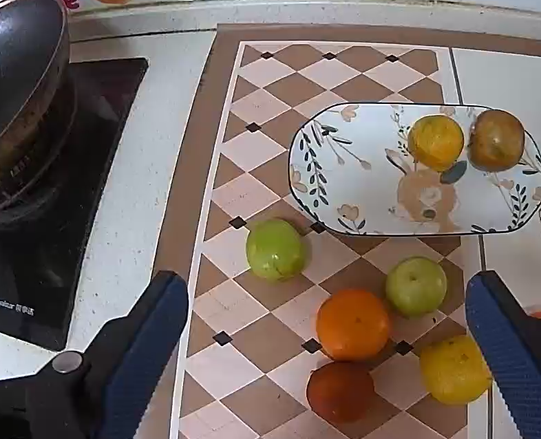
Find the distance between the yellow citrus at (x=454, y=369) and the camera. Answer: 30.0cm
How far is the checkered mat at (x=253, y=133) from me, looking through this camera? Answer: 48.4cm
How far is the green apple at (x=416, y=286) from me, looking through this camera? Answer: 33.2cm
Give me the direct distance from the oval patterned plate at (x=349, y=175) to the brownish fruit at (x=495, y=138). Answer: 15.7cm
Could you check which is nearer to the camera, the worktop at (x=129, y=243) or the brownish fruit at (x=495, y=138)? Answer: The brownish fruit
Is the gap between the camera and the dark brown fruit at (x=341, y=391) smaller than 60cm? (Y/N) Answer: Y
